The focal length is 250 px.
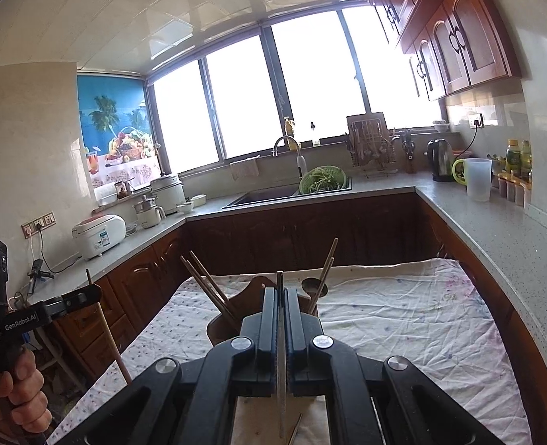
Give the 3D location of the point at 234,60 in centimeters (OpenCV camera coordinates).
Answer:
(-35.9, -148.8, 187.1)

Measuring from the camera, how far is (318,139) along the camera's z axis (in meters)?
1.792

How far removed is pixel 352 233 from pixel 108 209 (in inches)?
66.93

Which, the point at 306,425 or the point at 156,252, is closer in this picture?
the point at 306,425

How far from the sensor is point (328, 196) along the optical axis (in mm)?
1272

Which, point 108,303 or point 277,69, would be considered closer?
point 108,303

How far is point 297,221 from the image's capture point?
1.372m

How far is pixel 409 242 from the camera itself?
3.949 ft

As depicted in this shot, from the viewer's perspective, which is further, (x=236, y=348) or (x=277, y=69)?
(x=277, y=69)

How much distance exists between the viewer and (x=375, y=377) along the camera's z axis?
0.061 meters

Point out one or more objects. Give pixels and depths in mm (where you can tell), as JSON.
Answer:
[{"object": "green colander", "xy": [323, 181], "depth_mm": 1515}, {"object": "metal spoon", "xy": [313, 287], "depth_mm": 298}, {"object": "sink", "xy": [259, 197]}, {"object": "plastic jug", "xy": [477, 179], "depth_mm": 702}, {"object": "thin metal chopstick", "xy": [280, 364]}, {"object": "brown wooden holder", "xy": [218, 326], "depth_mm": 331}]

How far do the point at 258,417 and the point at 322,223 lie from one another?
1129 millimetres

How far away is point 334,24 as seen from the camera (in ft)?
4.967

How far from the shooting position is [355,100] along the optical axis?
1702 mm

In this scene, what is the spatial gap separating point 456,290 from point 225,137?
2144 millimetres

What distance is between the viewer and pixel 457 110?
1273 millimetres

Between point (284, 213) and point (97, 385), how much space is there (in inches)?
47.33

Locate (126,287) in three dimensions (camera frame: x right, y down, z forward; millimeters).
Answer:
(-771, 330, 1084)
